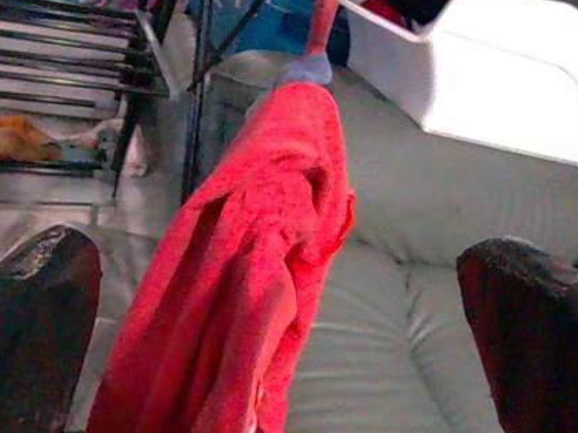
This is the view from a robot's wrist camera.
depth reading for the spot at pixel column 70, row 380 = 8.5 centimeters.
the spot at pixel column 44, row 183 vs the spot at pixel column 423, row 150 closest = The spot at pixel column 423, row 150.
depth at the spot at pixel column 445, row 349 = 58.1 centimeters.
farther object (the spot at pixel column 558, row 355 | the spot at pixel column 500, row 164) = The spot at pixel column 500, row 164.
